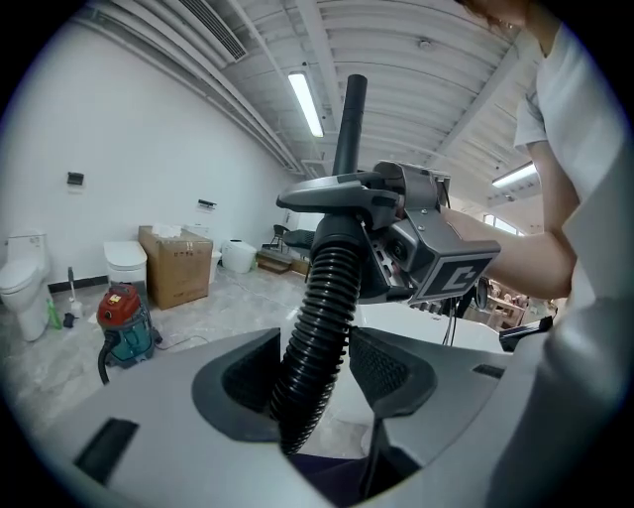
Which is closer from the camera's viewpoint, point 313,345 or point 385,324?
point 313,345

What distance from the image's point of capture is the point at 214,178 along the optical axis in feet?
6.274

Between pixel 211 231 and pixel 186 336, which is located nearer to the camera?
pixel 186 336

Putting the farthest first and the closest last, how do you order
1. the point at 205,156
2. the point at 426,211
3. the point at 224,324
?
the point at 205,156
the point at 224,324
the point at 426,211

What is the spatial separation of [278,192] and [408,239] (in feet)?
13.699

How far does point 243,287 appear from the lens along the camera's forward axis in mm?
1987

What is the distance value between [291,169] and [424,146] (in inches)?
120.03

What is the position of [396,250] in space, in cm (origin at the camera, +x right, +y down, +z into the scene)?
(6.7, -0.5, 11.5)

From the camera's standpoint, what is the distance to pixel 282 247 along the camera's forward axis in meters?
4.241

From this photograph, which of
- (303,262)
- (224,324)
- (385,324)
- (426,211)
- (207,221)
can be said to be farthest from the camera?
(303,262)

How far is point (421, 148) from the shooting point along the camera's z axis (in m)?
1.724

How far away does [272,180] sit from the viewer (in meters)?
3.334

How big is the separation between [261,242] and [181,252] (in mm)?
2644

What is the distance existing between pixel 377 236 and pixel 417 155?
3.258 metres

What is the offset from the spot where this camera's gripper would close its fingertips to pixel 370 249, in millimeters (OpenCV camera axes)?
(48, -60, 36)

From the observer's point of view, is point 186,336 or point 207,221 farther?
point 207,221

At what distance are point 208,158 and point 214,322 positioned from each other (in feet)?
7.197

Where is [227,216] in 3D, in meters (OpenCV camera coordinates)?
(-1.580, -0.712, 2.431)

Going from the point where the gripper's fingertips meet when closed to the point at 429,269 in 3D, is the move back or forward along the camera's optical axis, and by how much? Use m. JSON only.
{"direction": "back", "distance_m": 0.020}

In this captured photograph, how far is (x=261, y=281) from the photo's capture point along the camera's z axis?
7.799ft

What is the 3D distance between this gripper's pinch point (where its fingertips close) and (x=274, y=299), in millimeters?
1956

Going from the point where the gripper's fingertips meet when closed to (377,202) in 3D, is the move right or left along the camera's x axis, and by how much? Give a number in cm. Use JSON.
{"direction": "right", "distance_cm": 4.9}

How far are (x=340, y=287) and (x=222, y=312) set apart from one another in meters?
1.634

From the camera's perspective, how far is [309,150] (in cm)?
296.9

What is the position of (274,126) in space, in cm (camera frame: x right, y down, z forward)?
(-75.9, -244.9, 225.7)

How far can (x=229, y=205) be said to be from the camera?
94.16 inches

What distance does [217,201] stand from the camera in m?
2.128
